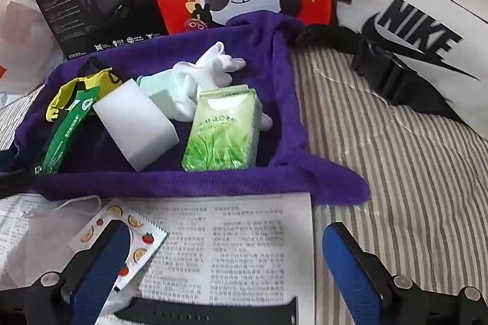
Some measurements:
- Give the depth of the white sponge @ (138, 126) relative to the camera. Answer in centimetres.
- About 23 cm from the camera.
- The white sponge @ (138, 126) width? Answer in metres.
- The white sponge @ (138, 126): about 0.05 m.
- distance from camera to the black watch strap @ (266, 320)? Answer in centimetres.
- Roughly 15 cm.
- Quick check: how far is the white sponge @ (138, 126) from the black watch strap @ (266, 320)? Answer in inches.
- They're about 7 in apart.
